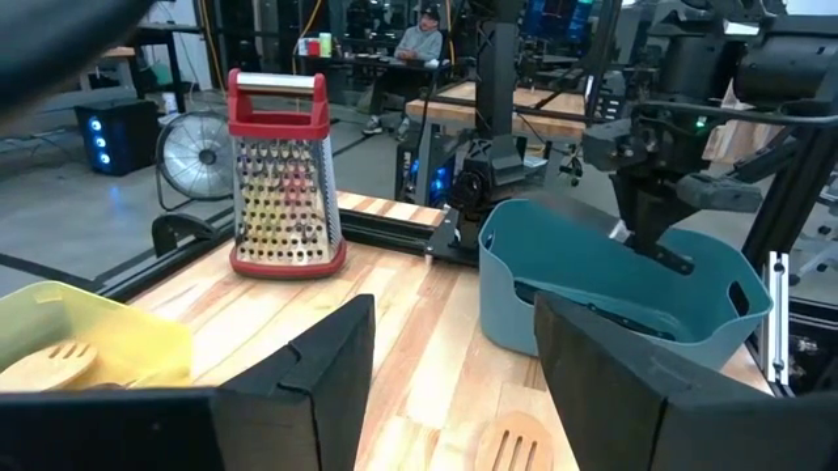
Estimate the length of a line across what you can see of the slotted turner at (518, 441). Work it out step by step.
Actual size ≈ 6.3 cm
Endpoints: (481, 441), (550, 441)
Apparent size = 550 - 481 = 69 px
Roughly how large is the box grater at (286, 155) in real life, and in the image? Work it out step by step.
Actual size ≈ 25.1 cm
Endpoints: (286, 76), (288, 277)
Apparent size = sqrt((288 - 286)^2 + (277 - 76)^2) = 201 px
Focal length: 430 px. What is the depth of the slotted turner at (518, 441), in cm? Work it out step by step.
Depth = focal length * actual size / apparent size = 430 * 6.3 / 69 = 39.3 cm
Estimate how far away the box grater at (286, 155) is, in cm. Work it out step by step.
Depth = focal length * actual size / apparent size = 430 * 25.1 / 201 = 53.7 cm
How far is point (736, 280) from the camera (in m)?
0.454
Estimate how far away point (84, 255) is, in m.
2.125
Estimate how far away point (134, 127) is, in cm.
310.5
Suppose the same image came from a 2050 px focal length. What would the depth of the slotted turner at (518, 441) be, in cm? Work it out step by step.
Depth = focal length * actual size / apparent size = 2050 * 6.3 / 69 = 187.2 cm
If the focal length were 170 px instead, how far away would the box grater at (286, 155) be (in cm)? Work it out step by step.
Depth = focal length * actual size / apparent size = 170 * 25.1 / 201 = 21.2 cm
